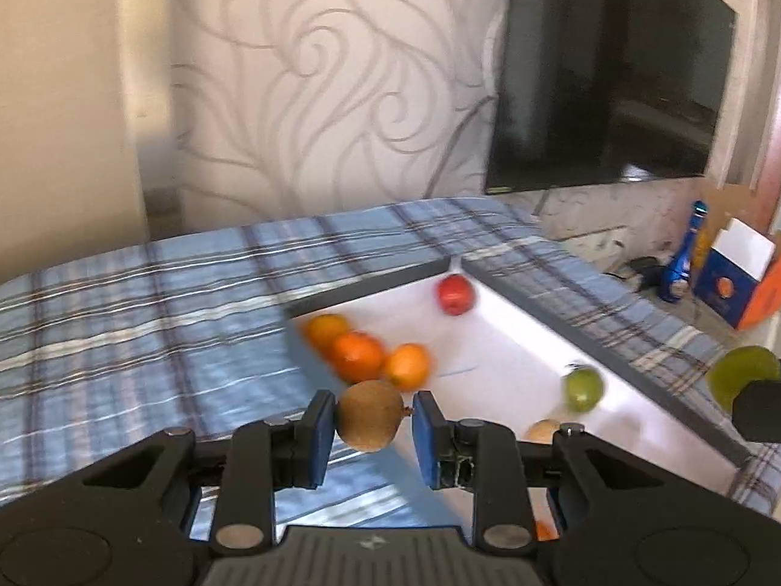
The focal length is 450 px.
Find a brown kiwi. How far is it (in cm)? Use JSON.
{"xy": [370, 409], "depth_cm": 13.8}
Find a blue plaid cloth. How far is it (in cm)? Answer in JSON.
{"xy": [47, 371], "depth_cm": 29.6}
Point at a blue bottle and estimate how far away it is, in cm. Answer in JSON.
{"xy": [677, 275], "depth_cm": 109.6}
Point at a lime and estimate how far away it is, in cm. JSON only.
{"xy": [582, 385], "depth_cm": 28.5}
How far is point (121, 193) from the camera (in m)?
0.47
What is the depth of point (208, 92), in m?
0.51
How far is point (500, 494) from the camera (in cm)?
7.3
